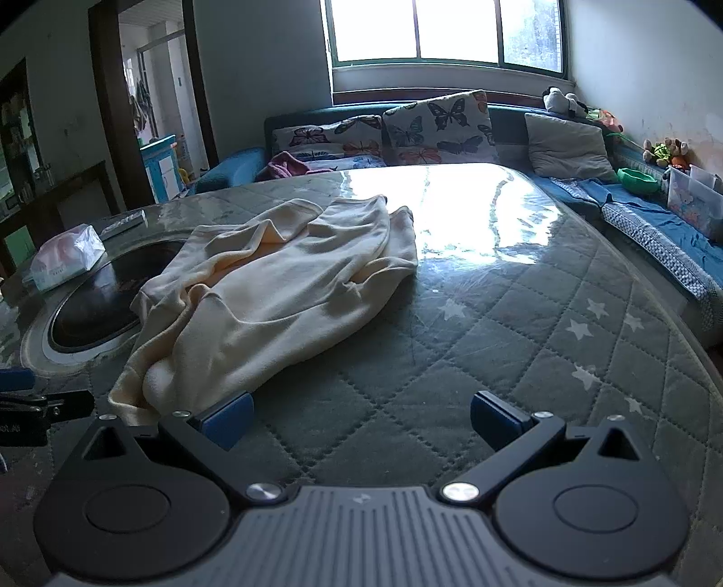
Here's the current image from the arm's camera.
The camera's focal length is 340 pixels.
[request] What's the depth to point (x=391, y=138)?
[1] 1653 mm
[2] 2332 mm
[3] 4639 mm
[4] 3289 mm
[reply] [1] 1653 mm
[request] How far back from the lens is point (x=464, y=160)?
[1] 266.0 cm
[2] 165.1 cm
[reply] [2] 165.1 cm
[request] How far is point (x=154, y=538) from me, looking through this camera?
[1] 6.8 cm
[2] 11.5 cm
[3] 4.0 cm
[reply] [3] 4.0 cm
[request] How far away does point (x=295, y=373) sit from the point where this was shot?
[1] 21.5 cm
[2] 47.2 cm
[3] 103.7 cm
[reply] [1] 21.5 cm
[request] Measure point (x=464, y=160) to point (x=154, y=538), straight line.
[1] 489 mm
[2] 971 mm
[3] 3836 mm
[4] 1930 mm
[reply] [4] 1930 mm
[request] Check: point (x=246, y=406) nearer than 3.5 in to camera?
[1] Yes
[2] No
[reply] [2] No
